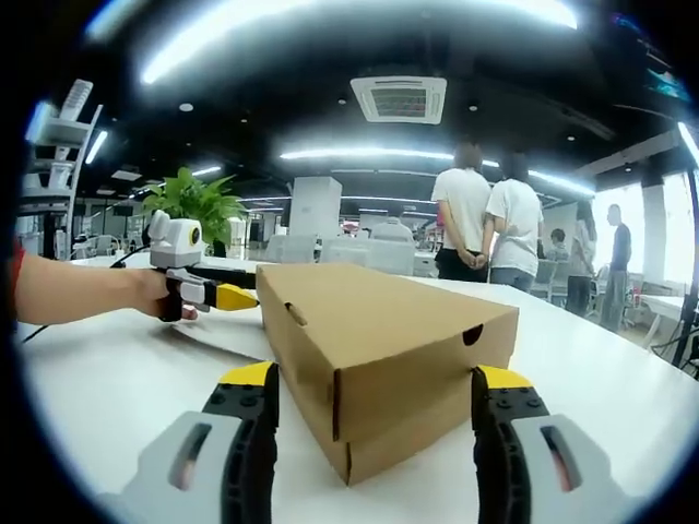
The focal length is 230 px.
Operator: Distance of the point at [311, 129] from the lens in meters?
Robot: about 2.836 m
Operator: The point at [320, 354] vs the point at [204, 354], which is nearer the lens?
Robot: the point at [320, 354]
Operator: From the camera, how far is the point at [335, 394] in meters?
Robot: about 0.074 m
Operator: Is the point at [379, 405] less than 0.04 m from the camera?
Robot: nope
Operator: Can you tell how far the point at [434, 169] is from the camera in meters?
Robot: about 4.276 m
